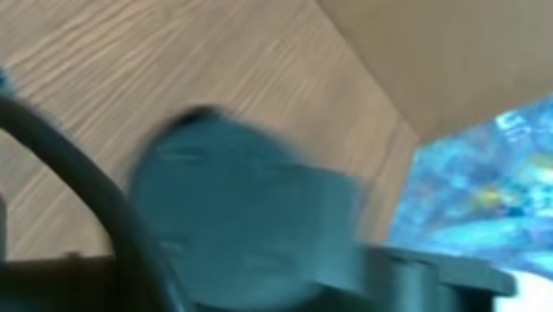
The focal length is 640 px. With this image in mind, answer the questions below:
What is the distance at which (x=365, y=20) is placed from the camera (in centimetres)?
87.6

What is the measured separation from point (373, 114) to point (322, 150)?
14.6 centimetres

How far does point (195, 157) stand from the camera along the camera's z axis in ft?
0.569

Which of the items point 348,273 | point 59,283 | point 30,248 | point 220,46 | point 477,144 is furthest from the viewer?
point 477,144

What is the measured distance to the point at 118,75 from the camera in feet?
1.880

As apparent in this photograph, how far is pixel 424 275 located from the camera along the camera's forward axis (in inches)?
9.49

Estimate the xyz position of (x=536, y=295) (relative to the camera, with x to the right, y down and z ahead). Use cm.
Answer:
(9.8, 5.3, 25.0)

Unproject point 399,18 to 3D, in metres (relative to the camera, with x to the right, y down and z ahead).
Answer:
(0.160, -0.181, 0.858)

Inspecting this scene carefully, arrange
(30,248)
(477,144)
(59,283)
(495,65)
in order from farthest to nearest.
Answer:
(477,144) > (495,65) > (30,248) > (59,283)

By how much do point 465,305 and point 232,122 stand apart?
0.121 meters

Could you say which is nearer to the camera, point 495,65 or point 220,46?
point 220,46

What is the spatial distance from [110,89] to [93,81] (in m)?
0.018

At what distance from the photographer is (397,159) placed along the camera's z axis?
2.897 feet

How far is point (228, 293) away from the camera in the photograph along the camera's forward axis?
0.155 m

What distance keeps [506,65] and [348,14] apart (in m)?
0.216

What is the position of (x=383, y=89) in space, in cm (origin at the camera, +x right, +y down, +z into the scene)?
(15.0, -9.5, 92.7)

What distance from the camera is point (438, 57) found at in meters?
0.874

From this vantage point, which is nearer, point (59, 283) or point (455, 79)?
point (59, 283)

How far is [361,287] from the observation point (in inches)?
6.54

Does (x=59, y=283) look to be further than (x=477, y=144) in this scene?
No

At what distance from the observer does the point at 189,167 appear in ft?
0.561

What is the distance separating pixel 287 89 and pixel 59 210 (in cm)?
34.9

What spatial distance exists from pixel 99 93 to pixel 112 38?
0.065 metres
